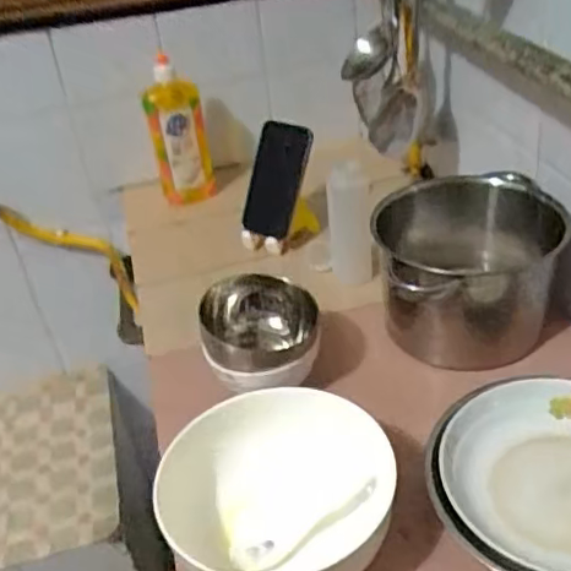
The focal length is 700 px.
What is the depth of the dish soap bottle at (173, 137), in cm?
100.1
